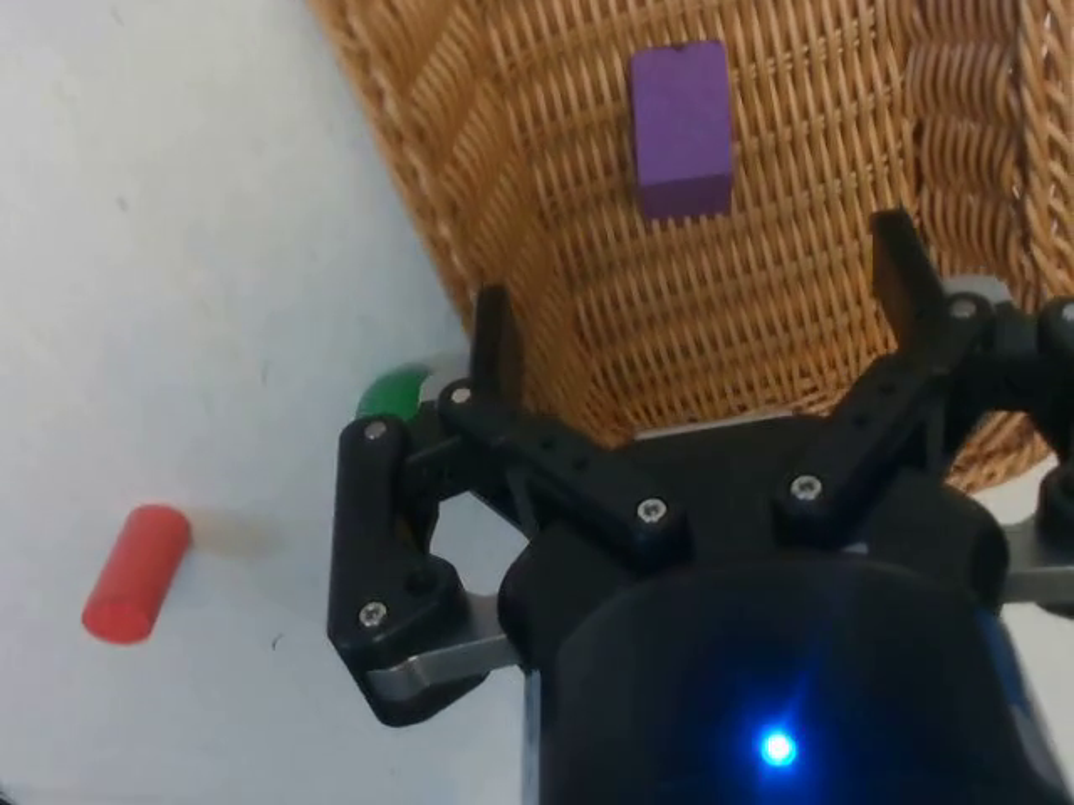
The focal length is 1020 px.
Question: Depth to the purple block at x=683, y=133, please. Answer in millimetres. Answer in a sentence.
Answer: The purple block at x=683, y=133 is at a depth of 320 millimetres.

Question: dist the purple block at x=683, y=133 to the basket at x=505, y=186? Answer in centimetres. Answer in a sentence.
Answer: The direct distance between the purple block at x=683, y=133 and the basket at x=505, y=186 works out to 6.1 centimetres.

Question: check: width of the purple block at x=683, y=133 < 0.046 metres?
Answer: yes

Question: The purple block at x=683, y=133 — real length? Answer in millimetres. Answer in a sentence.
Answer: In the real world, the longest dimension of the purple block at x=683, y=133 is about 55 millimetres.

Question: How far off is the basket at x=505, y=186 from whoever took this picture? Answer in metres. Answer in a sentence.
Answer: In this image, the depth of the basket at x=505, y=186 is roughly 0.341 metres.

